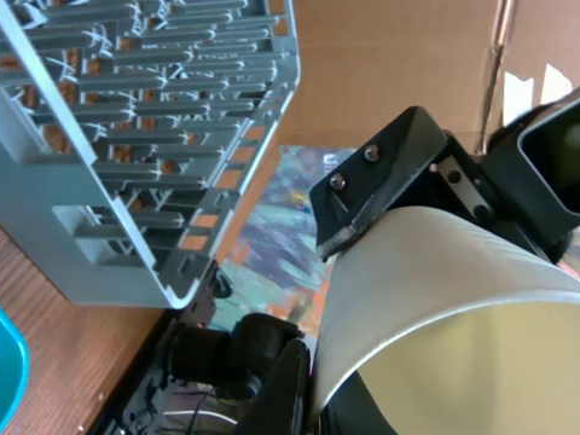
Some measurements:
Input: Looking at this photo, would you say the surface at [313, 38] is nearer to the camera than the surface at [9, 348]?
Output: no
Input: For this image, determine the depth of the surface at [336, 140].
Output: 84.0cm
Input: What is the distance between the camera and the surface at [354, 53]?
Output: 73.5cm
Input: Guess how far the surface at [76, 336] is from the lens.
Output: 36.6cm
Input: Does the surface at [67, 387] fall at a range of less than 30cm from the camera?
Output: no
